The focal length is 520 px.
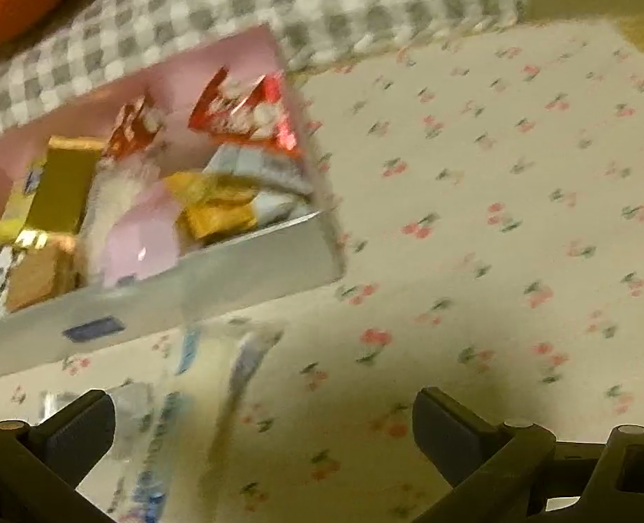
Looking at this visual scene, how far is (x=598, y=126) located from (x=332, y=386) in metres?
0.213

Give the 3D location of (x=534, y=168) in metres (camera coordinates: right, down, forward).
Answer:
(0.114, -0.049, 0.260)

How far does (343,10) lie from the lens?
345 millimetres

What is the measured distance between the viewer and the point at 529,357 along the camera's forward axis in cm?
20.0

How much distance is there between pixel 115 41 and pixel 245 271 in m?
0.252

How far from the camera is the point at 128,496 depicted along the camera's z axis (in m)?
0.201

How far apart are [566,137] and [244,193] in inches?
7.20

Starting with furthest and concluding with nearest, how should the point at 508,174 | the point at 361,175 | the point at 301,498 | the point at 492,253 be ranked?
1. the point at 361,175
2. the point at 508,174
3. the point at 492,253
4. the point at 301,498

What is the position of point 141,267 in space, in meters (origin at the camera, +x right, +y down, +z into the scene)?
(-0.077, 0.002, 0.213)

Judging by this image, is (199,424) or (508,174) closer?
(199,424)

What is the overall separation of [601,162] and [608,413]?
0.461ft

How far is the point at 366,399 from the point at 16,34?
41.3cm

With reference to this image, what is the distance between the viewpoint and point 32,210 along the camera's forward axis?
0.293 m

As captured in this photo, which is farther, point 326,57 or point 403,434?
point 326,57

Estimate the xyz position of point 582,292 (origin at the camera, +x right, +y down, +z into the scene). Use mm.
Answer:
(116, 13, 211)

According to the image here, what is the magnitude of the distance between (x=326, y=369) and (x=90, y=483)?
12.2 centimetres

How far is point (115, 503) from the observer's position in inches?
7.87

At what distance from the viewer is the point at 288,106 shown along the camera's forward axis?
0.928ft

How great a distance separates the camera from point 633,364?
0.186 m

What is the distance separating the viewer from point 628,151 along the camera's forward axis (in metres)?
0.252

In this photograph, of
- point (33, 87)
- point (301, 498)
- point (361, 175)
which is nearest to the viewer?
point (301, 498)

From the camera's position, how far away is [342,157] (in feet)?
0.977

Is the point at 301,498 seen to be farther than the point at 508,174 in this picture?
No
